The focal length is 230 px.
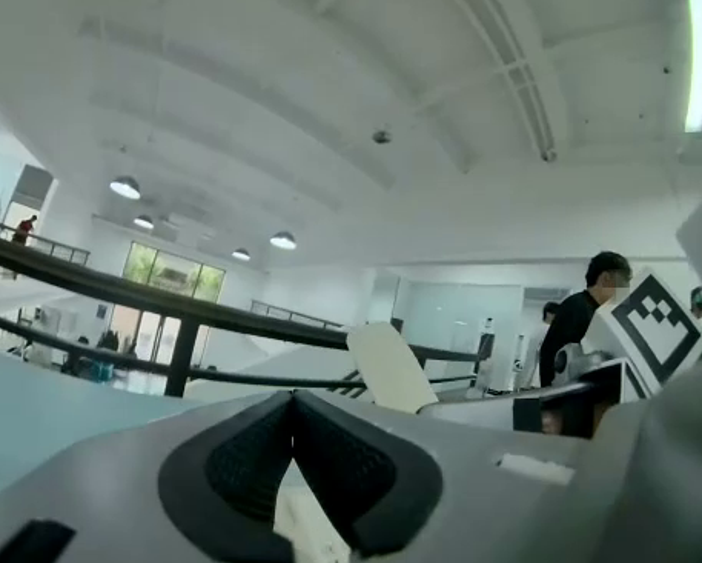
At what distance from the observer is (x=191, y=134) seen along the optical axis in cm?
308.7

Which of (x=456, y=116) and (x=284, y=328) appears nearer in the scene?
(x=284, y=328)

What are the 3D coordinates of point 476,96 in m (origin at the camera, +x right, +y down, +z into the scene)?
(1.562, -2.060, 2.170)

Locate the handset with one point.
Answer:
(390,366)

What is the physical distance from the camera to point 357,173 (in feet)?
13.565

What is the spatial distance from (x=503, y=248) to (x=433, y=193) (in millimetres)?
1438

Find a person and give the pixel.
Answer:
(587,314)

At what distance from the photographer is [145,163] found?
352.3 centimetres

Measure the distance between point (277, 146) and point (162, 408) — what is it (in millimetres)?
4299

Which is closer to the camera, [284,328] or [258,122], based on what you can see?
[284,328]

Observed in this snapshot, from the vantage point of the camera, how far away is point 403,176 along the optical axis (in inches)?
160.26

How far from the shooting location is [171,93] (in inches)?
88.39

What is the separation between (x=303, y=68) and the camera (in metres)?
2.161

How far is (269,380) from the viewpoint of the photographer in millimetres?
812

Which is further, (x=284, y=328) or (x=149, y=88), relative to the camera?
(x=149, y=88)

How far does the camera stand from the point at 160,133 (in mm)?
2881

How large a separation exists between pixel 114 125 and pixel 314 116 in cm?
390.8

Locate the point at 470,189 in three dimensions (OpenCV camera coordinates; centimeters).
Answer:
(187.8, -135.7, 336.5)

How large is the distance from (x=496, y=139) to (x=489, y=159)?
1.402ft
